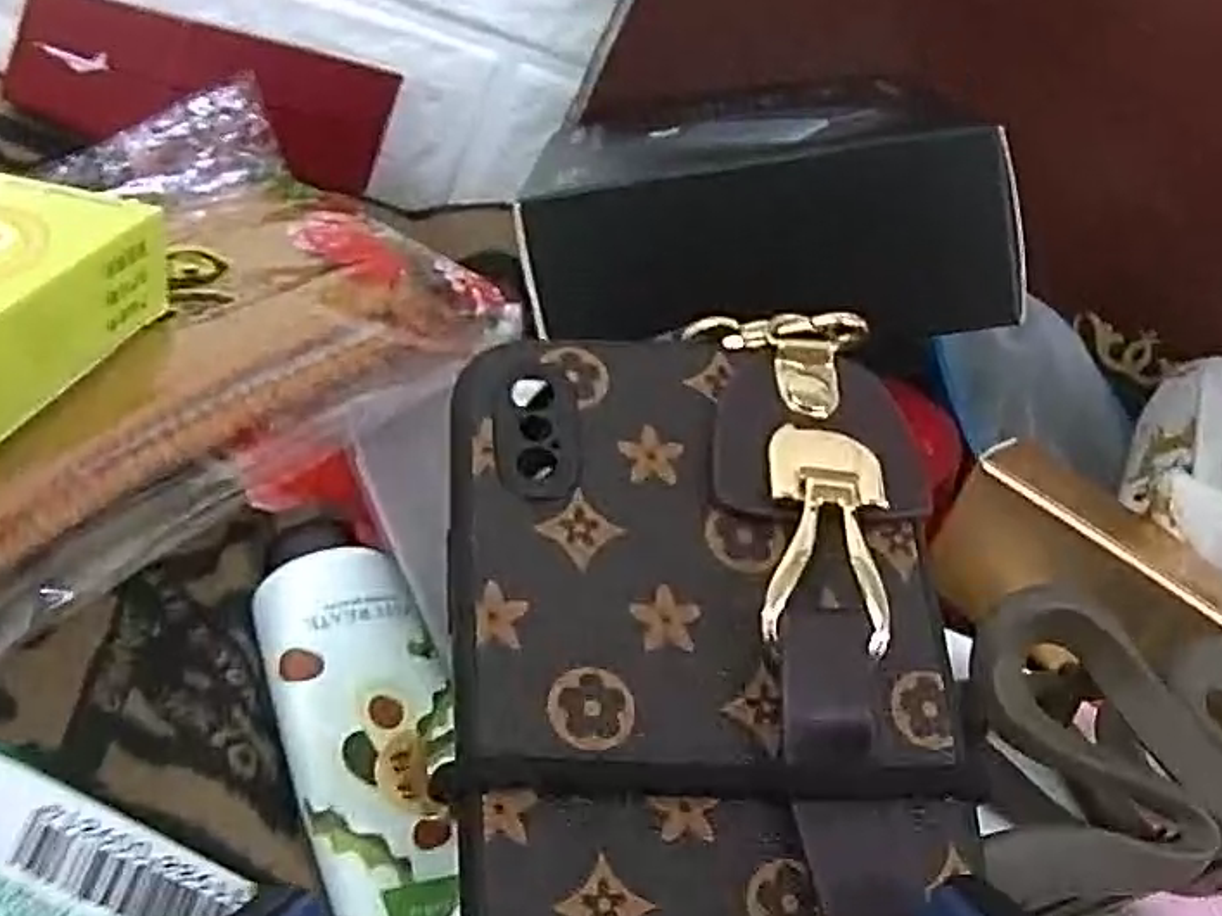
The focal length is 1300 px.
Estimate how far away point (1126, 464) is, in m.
0.322
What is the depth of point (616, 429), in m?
0.190
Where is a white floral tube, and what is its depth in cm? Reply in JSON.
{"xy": [372, 787], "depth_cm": 18.3}
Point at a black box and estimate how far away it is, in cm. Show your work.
Position in the image: (770, 225)
Endpoints: (513, 233), (1019, 207)
Size in the image = √((1019 − 513)² + (233 − 207)²) = 507 px
Actual size ≈ 10.3 cm
Distance from the camera = focal length × actual size ÷ size in the image = 1300 × 10.3 ÷ 507 = 26.4 cm
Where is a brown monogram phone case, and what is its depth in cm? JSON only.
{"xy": [681, 806], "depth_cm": 16.2}
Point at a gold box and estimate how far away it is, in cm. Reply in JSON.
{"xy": [1117, 548], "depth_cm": 23.6}
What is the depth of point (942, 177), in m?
0.243
